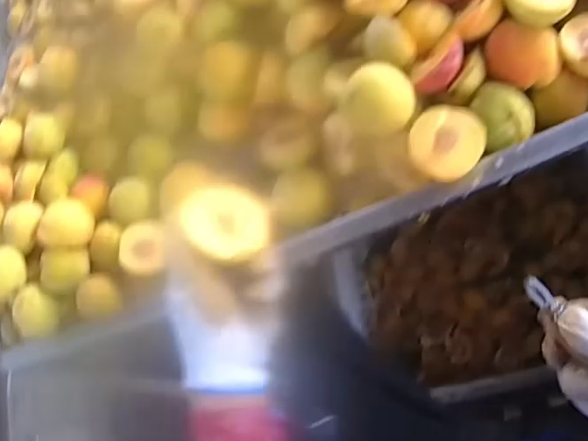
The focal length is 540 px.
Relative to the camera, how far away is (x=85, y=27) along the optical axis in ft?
2.28

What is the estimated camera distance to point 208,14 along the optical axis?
1.839 ft

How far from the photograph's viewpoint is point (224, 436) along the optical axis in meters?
0.37

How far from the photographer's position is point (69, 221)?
587 millimetres

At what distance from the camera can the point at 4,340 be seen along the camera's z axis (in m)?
0.64

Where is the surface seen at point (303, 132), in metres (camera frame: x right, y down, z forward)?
(0.009, -0.085, 0.516)

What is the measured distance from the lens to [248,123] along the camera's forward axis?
22.56 inches

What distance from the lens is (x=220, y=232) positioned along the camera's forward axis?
38.7cm

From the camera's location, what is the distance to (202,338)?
374 millimetres

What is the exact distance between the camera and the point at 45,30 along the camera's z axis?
76.3 centimetres
